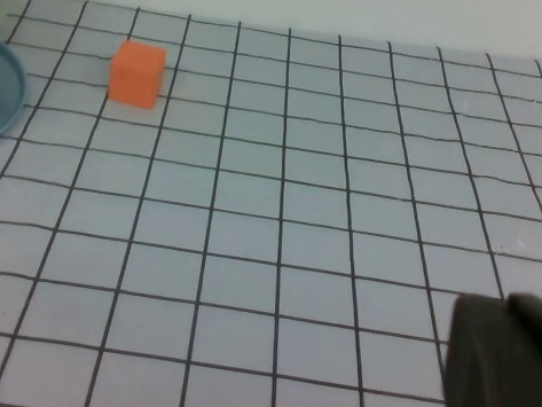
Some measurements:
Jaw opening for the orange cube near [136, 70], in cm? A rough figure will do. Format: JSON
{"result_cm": 4}
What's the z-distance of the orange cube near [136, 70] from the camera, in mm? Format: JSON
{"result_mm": 541}
